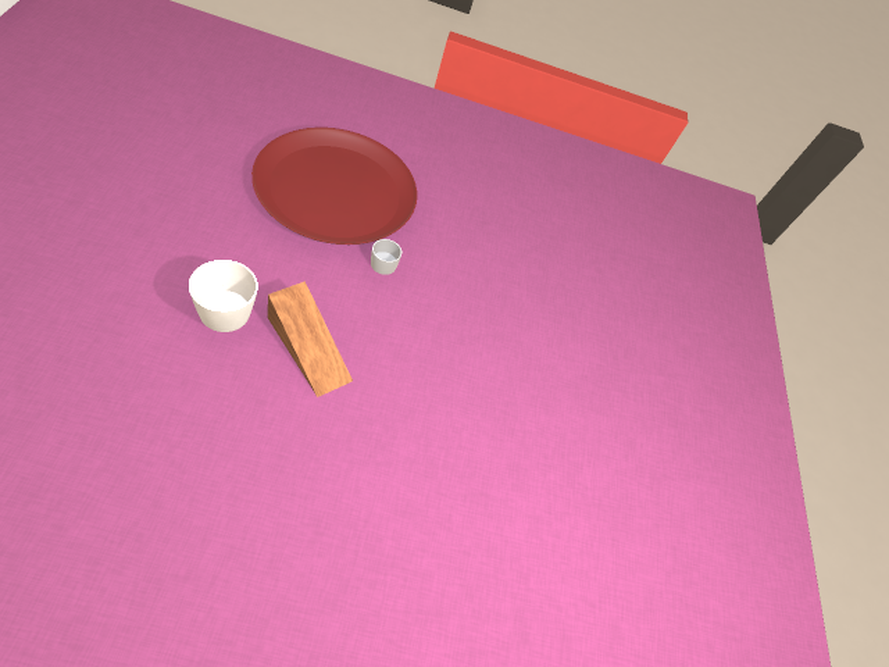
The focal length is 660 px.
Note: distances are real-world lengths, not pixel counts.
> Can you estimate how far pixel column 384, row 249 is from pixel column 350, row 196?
107 millimetres.
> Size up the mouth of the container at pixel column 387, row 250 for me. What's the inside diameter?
36 millimetres.
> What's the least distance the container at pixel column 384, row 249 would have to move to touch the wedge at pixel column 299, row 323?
109 millimetres.
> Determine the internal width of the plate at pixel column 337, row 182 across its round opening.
224 millimetres.
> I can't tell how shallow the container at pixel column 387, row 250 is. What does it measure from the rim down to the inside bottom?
22 millimetres.
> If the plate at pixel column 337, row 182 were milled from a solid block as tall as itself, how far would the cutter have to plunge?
14 millimetres.
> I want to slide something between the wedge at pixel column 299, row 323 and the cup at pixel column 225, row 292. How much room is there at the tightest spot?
12 millimetres.
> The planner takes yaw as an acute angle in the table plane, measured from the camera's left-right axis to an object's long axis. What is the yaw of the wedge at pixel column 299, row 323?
55°.
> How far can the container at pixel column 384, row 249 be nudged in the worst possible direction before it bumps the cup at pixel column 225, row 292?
160 millimetres.
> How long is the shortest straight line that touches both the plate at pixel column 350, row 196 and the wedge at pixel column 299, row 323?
91 millimetres.
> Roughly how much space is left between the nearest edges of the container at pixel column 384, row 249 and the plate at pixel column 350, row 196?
8 millimetres.
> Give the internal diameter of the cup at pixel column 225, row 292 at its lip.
69 millimetres.
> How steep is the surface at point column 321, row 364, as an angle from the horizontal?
20°.
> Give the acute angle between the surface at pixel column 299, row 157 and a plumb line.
89°.
